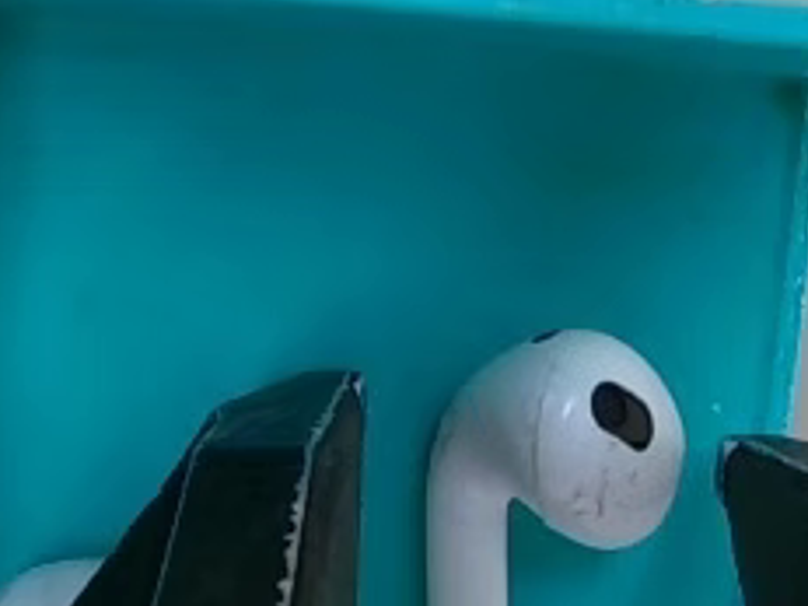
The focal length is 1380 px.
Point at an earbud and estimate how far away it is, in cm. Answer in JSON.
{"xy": [540, 457], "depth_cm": 9.5}
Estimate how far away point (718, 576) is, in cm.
11.1
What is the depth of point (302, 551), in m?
0.074
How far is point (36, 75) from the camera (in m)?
0.100
